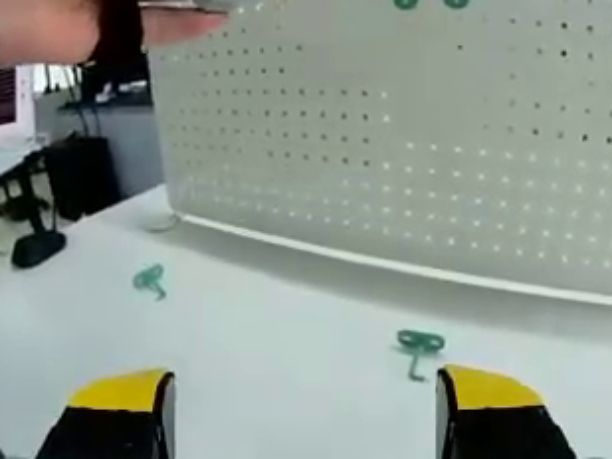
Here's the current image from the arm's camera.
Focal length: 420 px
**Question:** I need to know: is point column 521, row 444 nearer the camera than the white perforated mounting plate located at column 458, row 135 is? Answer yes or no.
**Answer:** yes

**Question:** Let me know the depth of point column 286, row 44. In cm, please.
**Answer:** about 44.3 cm

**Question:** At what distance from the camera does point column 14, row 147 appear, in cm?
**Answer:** about 70.6 cm

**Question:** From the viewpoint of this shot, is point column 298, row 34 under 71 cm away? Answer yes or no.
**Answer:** yes

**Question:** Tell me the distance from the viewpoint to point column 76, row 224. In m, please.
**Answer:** about 0.661 m

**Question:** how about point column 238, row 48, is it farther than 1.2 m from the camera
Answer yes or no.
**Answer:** no

